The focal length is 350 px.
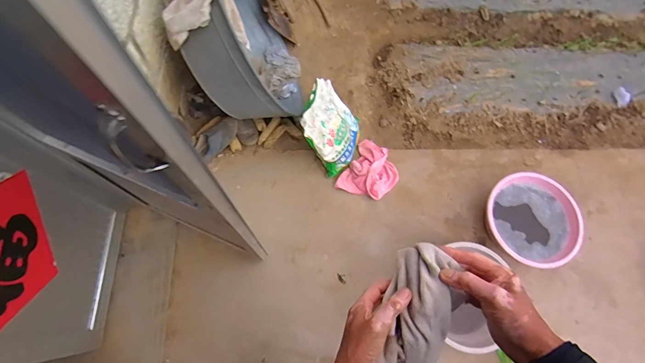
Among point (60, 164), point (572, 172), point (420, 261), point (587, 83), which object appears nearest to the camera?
point (420, 261)

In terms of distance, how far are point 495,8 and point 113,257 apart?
2.261m

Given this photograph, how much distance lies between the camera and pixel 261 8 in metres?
1.549

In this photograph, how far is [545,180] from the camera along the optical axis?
4.678ft

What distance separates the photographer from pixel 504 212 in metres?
1.398

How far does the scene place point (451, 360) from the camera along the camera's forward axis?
1.337 m

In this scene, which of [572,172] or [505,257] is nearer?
[505,257]

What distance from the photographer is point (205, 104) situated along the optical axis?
5.195 ft

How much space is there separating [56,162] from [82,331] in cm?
55.4

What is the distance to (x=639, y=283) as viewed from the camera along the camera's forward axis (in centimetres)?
140.4

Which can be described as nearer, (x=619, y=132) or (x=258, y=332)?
(x=258, y=332)

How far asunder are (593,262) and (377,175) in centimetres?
92.6

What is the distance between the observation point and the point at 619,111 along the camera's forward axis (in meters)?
1.691

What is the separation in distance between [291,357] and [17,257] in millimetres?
890

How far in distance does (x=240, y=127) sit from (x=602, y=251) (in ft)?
5.189

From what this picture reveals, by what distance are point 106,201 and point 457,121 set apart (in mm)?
1507

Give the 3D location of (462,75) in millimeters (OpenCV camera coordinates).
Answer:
(695, -524, 1741)

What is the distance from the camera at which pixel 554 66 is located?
178.3 centimetres

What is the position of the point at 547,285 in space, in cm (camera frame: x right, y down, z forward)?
(89.1, 41.2, 139.1)

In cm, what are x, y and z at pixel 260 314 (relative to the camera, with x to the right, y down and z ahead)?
(-23.4, 50.1, 132.1)

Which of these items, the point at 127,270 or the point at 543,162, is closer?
the point at 127,270

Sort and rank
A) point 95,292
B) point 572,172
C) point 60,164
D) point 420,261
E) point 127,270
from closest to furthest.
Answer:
1. point 420,261
2. point 60,164
3. point 95,292
4. point 127,270
5. point 572,172

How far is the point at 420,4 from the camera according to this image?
6.233 feet
